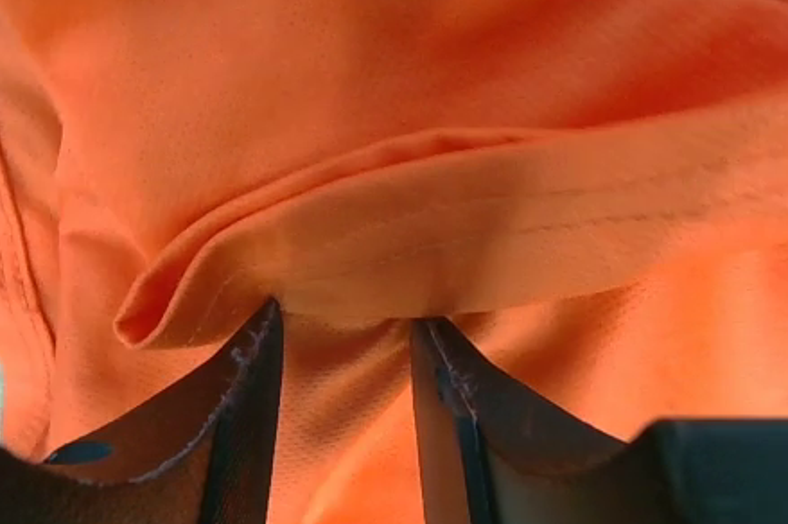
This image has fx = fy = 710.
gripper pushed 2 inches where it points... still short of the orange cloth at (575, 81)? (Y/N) N
